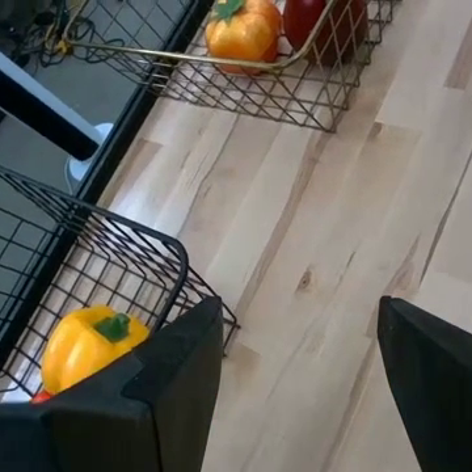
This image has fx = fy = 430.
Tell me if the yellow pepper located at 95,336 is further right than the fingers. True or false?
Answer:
false
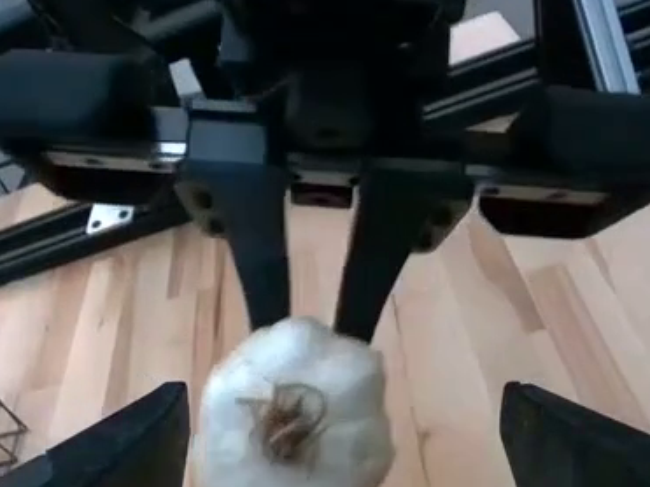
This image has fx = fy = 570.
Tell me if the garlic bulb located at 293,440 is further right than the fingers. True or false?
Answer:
false
